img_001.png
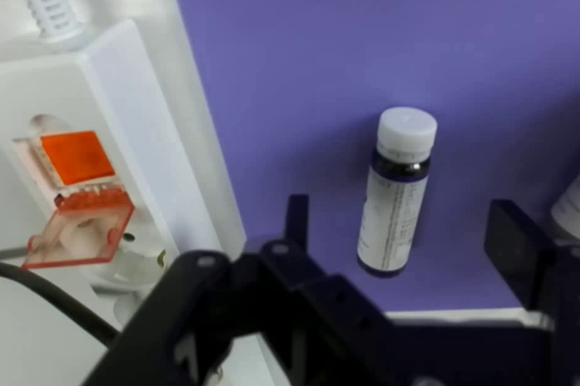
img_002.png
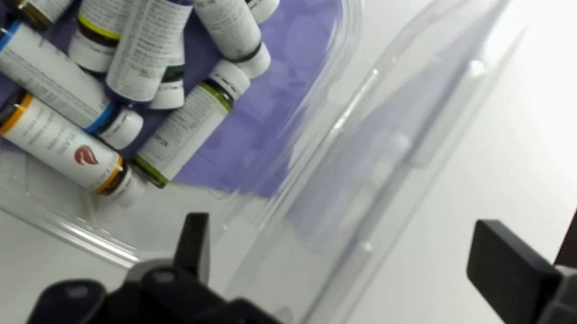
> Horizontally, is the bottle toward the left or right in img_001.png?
Right
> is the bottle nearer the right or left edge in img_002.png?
Left
